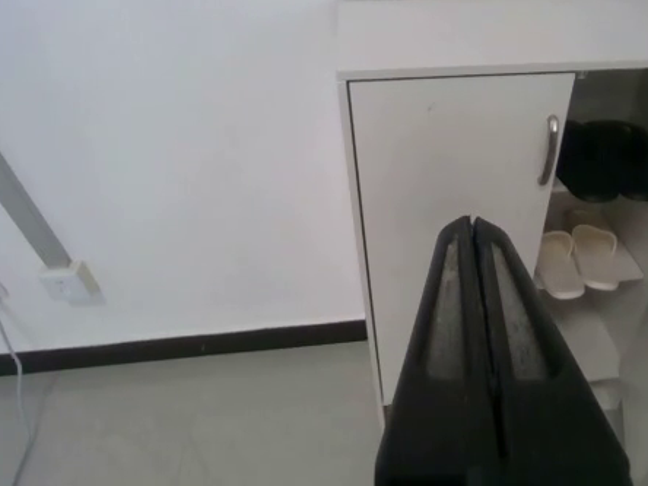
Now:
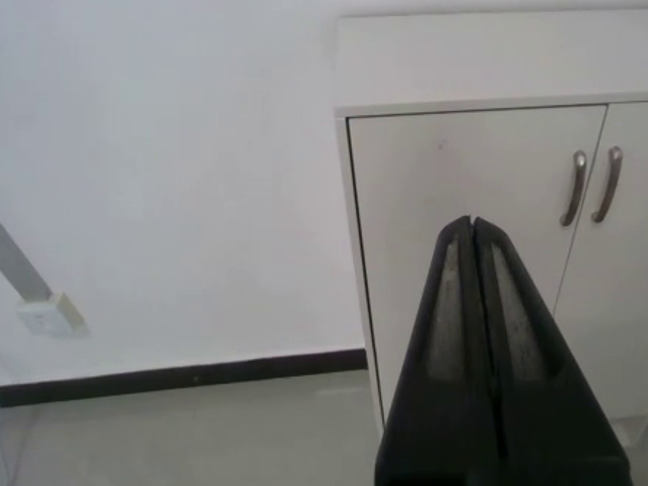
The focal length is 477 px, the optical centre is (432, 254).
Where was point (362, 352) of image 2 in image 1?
[363, 324]
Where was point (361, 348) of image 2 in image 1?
[361, 319]
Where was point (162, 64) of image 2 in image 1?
[180, 44]
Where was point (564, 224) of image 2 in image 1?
[541, 183]
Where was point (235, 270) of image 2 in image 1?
[243, 241]
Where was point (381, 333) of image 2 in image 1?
[378, 286]
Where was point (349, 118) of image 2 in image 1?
[349, 82]
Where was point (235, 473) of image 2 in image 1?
[242, 434]
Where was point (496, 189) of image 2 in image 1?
[480, 149]
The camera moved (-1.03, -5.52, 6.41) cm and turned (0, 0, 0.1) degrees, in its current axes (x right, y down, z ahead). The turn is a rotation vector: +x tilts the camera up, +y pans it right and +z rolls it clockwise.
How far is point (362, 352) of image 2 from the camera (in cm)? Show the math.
In image 1: (363, 324)
Lens distortion: small
With the camera's turn undone = (363, 324) rotated by (0, 0, -0.1) degrees = (363, 324)
Parallax in y = 324 - 352 = -28 px
Pixels from centre = 324 - 254 = 70 px
Depth = (focal length * move down - pixels from centre * move ahead) / parallax = (477 * (-5.52) - 70 * 6.41) / (-28) = (-2633.04 - 448.7) / (-28) = -3081.74 / (-28) = 110.1 cm
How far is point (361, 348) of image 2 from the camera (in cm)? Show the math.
In image 1: (361, 319)
Lens distortion: small
With the camera's turn undone = (361, 319) rotated by (0, 0, -0.1) degrees = (361, 319)
Parallax in y = 319 - 348 = -29 px
Pixels from centre = 319 - 254 = 65 px
Depth = (focal length * move down - pixels from centre * move ahead) / parallax = (477 * (-5.52) - 65 * 6.41) / (-29) = (-2633.04 - 416.65) / (-29) = -3049.69 / (-29) = 105.2 cm
